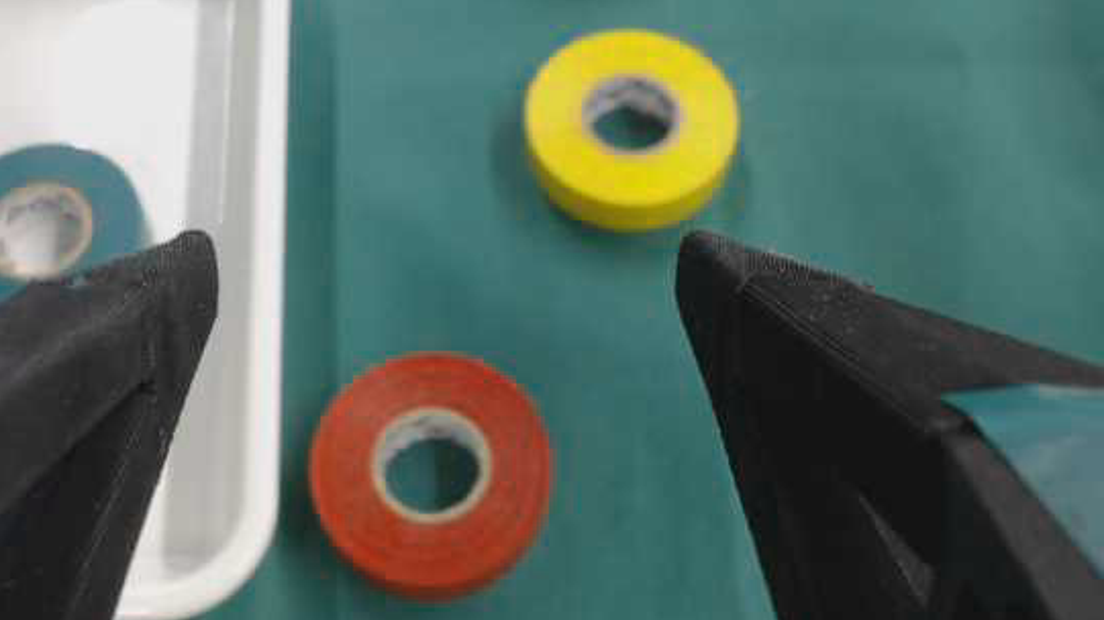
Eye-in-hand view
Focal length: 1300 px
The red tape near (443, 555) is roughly 7.5 centimeters across.
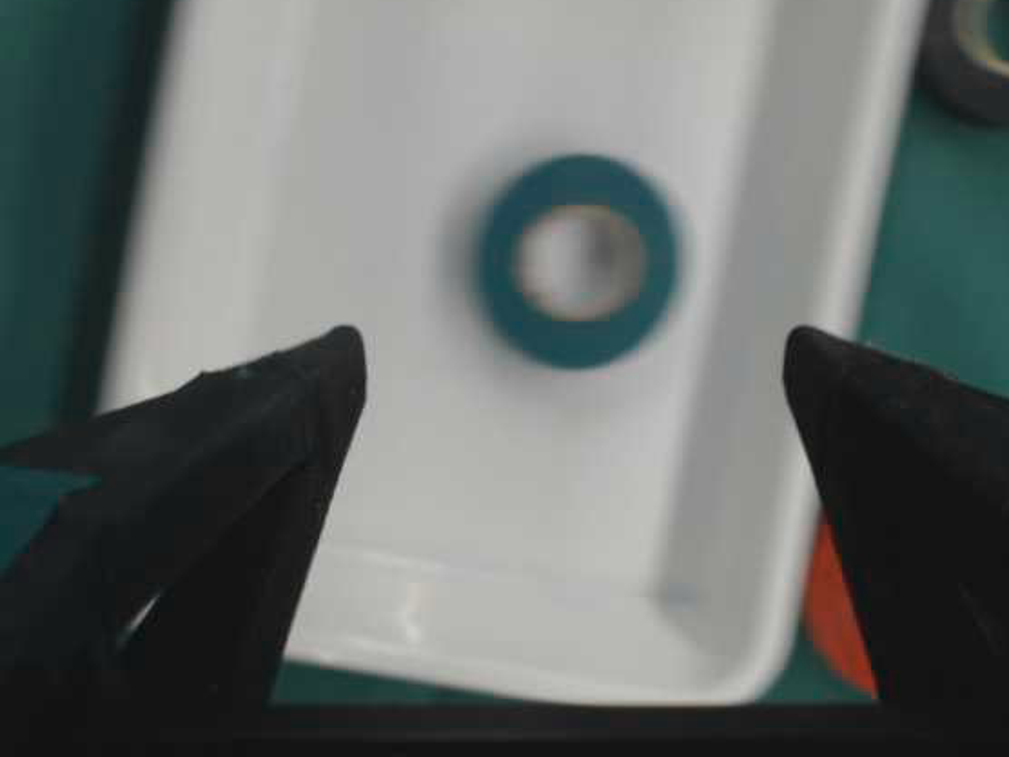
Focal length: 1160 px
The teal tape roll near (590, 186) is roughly 6.8 centimeters across.
